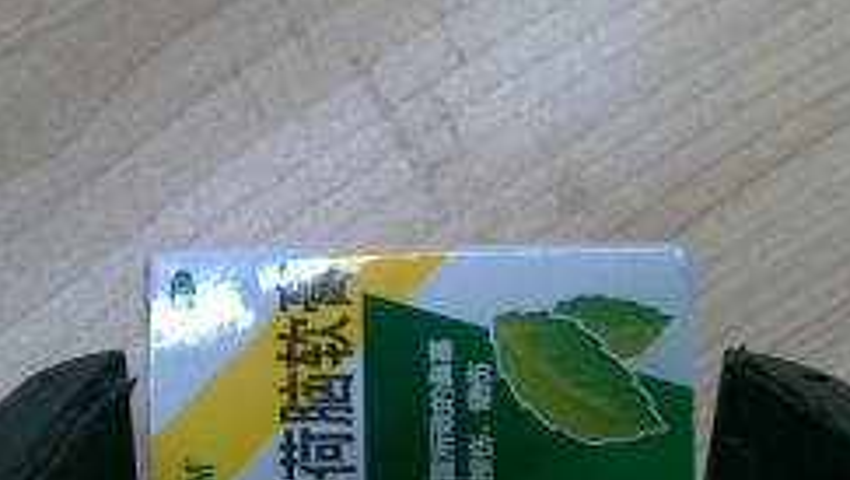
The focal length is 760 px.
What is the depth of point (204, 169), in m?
0.127
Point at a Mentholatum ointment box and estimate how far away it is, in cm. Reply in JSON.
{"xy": [421, 404], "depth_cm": 8.0}
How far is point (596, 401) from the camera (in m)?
0.080
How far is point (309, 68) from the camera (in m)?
0.128
